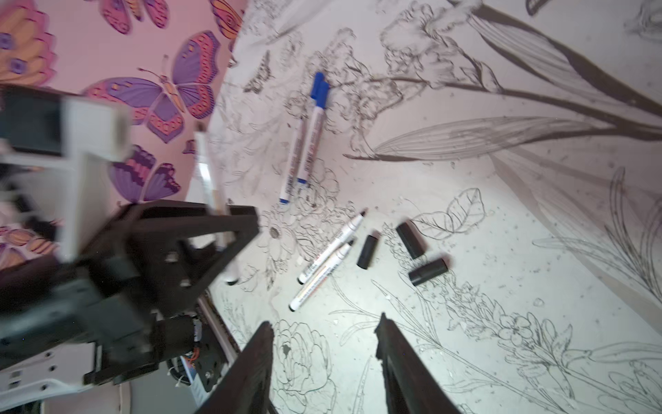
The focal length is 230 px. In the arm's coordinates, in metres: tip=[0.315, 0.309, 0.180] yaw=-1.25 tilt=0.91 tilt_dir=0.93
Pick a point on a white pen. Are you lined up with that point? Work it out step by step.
White pen: at (336, 257)
Going straight down, the gripper lands at: (425, 290)
Gap right in the picture ≈ -0.094 m
Gap up in the picture ≈ 0.030 m
Picture right, in the arm's axes = (cos(yaw), sin(yaw)) = (cos(-1.25), sin(-1.25)) = (0.315, -0.949)
Picture up, in the arm's axes = (-sin(yaw), cos(yaw)) = (0.949, 0.315)
Move = gap right * picture right + gap up * picture up = -0.094 * (0.315, -0.949) + 0.030 * (0.949, 0.315) = (-0.001, 0.099) m
Goal = tip + move = (0.315, 0.309) + (-0.001, 0.099) = (0.314, 0.408) m
Length of the move = sqrt((-0.001)^2 + 0.099^2) = 0.099 m
Lined up (within 0.02 m)? 0.099 >= 0.02, so no
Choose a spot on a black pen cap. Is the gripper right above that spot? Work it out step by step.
Black pen cap: at (435, 268)
Going straight down, the gripper lands at: (425, 290)
Gap right in the picture ≈ 0.014 m
Gap up in the picture ≈ 0.020 m
Picture right, in the arm's axes = (cos(yaw), sin(yaw)) = (cos(-1.25), sin(-1.25)) = (0.315, -0.949)
Picture up, in the arm's axes = (-sin(yaw), cos(yaw)) = (0.949, 0.315)
Move = gap right * picture right + gap up * picture up = 0.014 * (0.315, -0.949) + 0.020 * (0.949, 0.315) = (0.023, -0.007) m
Goal = tip + move = (0.315, 0.309) + (0.023, -0.007) = (0.338, 0.302) m
Length of the move = sqrt(0.023^2 + (-0.007)^2) = 0.024 m
Lined up (within 0.02 m)? 0.024 >= 0.02, so no
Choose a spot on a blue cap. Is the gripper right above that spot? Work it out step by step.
Blue cap: at (322, 91)
Going straight down, the gripper lands at: (425, 290)
Gap right in the picture ≈ -0.106 m
Gap up in the picture ≈ 0.244 m
Picture right, in the arm's axes = (cos(yaw), sin(yaw)) = (cos(-1.25), sin(-1.25)) = (0.315, -0.949)
Picture up, in the arm's axes = (-sin(yaw), cos(yaw)) = (0.949, 0.315)
Move = gap right * picture right + gap up * picture up = -0.106 * (0.315, -0.949) + 0.244 * (0.949, 0.315) = (0.198, 0.177) m
Goal = tip + move = (0.315, 0.309) + (0.198, 0.177) = (0.513, 0.486) m
Length of the move = sqrt(0.198^2 + 0.177^2) = 0.266 m
Lined up (within 0.02 m)? 0.266 >= 0.02, so no
